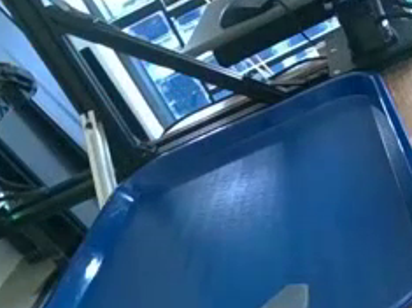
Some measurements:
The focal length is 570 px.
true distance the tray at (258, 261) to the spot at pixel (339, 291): 0.100 m
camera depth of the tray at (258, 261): 0.457 m
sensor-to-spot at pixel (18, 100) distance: 1.045 m
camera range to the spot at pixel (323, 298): 0.371 m
